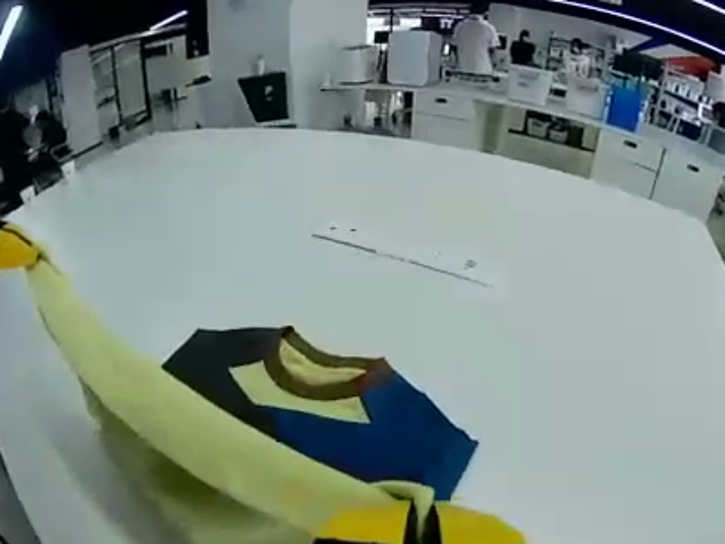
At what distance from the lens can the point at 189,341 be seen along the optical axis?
0.424 m

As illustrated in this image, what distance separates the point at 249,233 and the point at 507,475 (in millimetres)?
545

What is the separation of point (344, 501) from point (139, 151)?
1763 mm

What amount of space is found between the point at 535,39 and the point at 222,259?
6.995 metres

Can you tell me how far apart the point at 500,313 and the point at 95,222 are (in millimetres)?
942

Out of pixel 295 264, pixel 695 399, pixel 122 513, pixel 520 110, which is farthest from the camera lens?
pixel 520 110

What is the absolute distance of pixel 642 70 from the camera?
160.96 inches

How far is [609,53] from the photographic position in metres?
4.582

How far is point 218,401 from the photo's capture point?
0.348 m

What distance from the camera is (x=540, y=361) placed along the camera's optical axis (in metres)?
0.371

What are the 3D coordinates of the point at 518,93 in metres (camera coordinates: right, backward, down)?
(0.902, -2.013, -1.120)

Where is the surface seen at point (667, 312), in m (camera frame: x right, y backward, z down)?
(0.441, -0.424, 0.044)

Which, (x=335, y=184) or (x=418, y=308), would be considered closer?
(x=418, y=308)

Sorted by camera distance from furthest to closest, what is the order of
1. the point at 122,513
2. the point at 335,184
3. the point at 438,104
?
the point at 438,104, the point at 335,184, the point at 122,513

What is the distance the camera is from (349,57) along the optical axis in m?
2.414

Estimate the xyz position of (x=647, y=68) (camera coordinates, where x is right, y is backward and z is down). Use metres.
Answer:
(4.115, -4.009, -3.347)

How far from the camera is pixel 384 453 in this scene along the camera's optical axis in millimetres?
292

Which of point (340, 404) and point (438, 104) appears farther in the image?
point (438, 104)

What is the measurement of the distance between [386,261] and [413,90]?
2.091 meters

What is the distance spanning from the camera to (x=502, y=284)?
489 mm

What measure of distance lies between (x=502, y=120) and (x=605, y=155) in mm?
1234

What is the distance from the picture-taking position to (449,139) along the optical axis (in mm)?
2328

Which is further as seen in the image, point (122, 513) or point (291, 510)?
point (122, 513)
